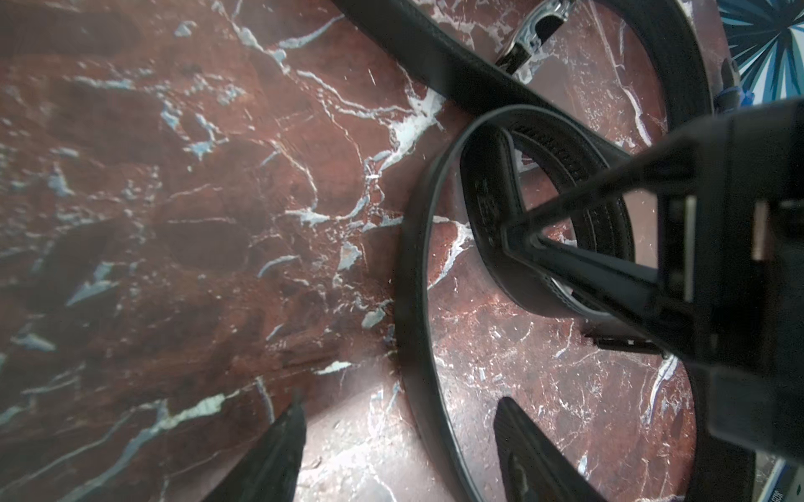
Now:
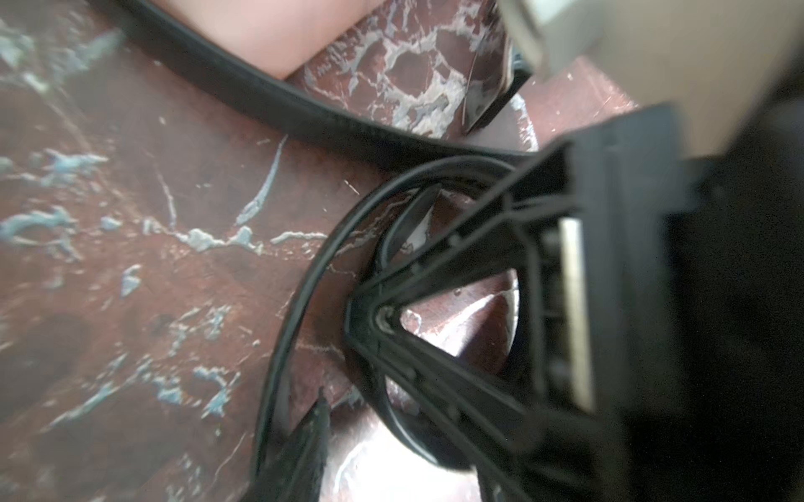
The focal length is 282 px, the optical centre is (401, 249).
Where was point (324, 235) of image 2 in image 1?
[337, 94]
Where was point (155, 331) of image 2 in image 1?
[183, 71]
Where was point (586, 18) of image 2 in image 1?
out of view
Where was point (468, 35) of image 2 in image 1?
[496, 42]
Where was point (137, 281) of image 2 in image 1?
[189, 33]
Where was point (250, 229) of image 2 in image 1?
[286, 54]
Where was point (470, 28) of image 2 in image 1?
[499, 38]
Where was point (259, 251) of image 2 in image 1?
[285, 72]
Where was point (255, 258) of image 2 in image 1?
[280, 74]
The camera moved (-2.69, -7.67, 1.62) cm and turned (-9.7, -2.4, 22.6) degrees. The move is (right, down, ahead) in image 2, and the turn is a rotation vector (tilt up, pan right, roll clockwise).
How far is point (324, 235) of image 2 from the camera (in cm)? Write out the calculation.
Same point in image 1: (337, 94)
Lens distortion: small, but non-square pixels can throw off triangulation
Depth by eye: about 12.0 cm
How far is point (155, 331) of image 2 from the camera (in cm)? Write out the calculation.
Same point in image 1: (183, 71)
Lens distortion: small, but non-square pixels can throw off triangulation
Depth by eye: about 9.7 cm
